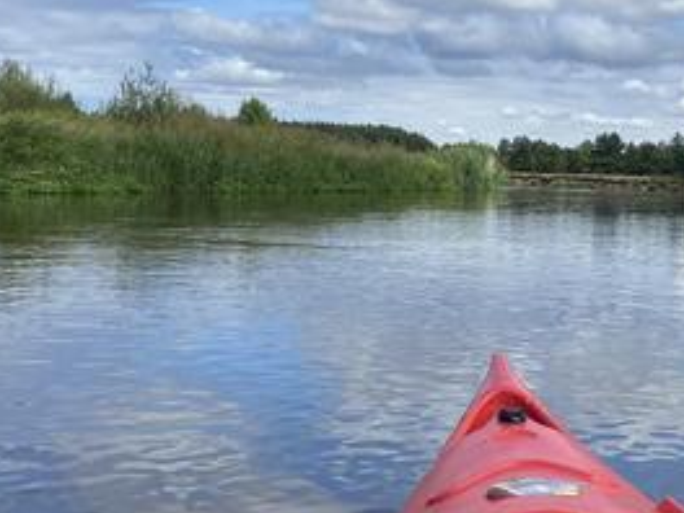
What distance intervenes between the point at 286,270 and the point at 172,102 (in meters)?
35.5

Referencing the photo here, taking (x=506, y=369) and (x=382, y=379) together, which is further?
(x=382, y=379)

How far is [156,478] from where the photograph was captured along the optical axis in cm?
914

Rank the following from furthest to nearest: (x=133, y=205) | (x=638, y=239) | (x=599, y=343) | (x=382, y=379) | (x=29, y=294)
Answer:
(x=133, y=205) → (x=638, y=239) → (x=29, y=294) → (x=599, y=343) → (x=382, y=379)

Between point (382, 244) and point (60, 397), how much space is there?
1877cm

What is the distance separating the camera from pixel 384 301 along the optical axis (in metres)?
19.0

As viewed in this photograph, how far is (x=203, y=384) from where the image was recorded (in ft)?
41.3

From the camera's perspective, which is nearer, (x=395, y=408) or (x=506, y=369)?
(x=506, y=369)

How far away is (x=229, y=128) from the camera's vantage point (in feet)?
183

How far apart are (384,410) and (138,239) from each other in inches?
709

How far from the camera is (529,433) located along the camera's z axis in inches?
247

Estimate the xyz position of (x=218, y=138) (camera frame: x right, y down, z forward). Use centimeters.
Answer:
(-519, -506, 5425)

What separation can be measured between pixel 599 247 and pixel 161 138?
79.5 ft

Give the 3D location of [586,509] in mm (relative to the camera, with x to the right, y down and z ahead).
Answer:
(841, 869, 4239)

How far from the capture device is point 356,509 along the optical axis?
841 centimetres

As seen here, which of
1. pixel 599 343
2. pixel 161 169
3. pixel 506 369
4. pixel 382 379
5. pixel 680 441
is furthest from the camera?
pixel 161 169

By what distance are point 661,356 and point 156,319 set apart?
6.49 meters

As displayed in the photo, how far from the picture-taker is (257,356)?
46.4 ft

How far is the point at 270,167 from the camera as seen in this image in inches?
2225

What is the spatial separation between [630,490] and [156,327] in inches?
435

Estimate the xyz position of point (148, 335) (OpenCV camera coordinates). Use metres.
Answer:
(-2.28, 0.94, 15.33)

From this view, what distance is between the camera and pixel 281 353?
14.3 meters

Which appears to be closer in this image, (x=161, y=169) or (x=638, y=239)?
(x=638, y=239)
